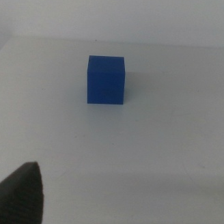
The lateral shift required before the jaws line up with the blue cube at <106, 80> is 0.032 m left.
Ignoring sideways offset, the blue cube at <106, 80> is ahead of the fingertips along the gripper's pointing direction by 0.297 m.
